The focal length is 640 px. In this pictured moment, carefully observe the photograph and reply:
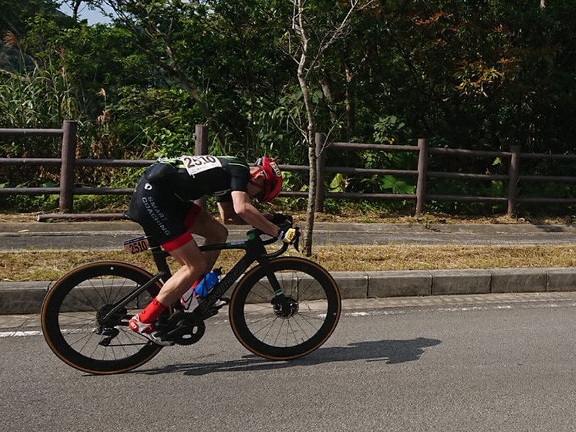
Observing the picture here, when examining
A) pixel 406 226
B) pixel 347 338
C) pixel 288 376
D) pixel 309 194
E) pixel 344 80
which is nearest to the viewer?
pixel 288 376

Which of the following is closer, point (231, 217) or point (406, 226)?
point (231, 217)

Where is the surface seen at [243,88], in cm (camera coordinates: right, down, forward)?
(-92, -261, 1305)

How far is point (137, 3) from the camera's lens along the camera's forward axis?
12436 mm

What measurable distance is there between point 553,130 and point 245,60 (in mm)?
6785

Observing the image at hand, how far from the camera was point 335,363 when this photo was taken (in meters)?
4.60

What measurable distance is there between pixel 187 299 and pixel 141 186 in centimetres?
83

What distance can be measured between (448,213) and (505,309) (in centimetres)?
577

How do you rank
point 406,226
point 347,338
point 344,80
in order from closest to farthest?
point 347,338, point 406,226, point 344,80

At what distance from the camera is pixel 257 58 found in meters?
12.4

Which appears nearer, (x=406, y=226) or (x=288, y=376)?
(x=288, y=376)

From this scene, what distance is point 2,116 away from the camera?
10.9 m

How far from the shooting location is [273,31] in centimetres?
1219

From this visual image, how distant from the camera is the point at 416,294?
22.3ft

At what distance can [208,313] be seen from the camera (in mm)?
4403

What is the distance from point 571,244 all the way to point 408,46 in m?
4.75

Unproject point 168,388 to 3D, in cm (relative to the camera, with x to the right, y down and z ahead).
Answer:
(-75, 109, 402)

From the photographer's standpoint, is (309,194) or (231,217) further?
(309,194)

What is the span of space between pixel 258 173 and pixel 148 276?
1027mm

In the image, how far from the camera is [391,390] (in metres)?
4.06

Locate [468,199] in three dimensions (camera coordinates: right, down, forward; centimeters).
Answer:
(329, -30, 1155)

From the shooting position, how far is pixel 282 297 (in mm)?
4583

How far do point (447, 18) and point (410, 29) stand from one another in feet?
2.30
